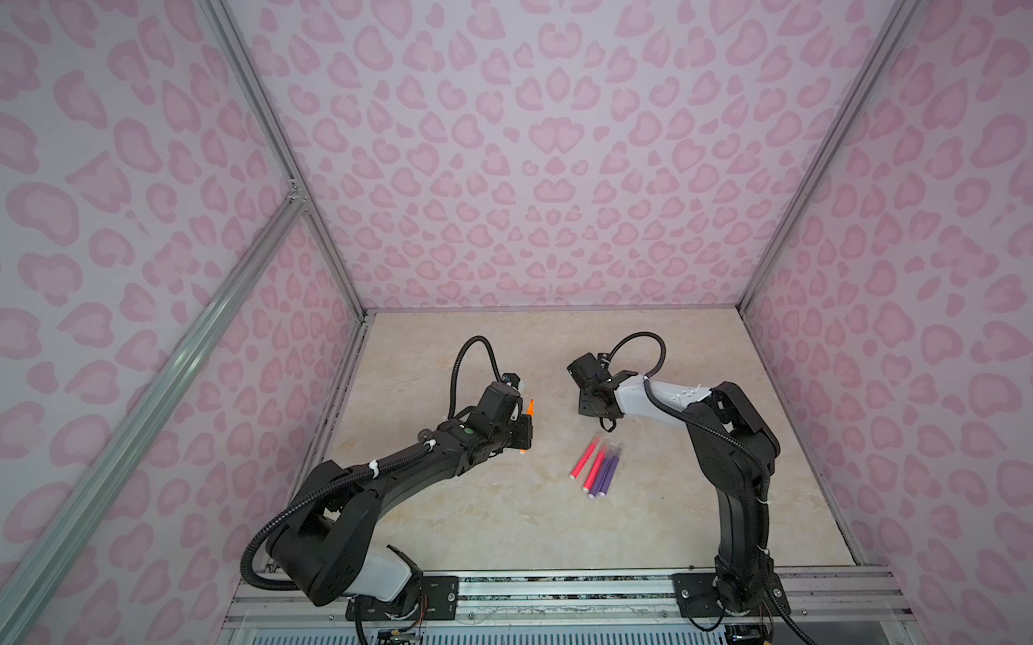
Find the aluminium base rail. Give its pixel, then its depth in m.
(685, 597), 0.746 m
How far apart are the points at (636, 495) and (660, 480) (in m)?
0.069
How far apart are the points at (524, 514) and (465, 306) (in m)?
0.659
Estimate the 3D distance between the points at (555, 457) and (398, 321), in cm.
64.0
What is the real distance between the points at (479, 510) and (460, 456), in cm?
31.6
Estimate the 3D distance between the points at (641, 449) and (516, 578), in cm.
39.1
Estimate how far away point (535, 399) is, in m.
1.026
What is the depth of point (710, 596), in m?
0.747
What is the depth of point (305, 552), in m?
0.436
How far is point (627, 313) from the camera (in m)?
1.227
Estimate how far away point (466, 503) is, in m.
0.864
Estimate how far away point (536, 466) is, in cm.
92.4
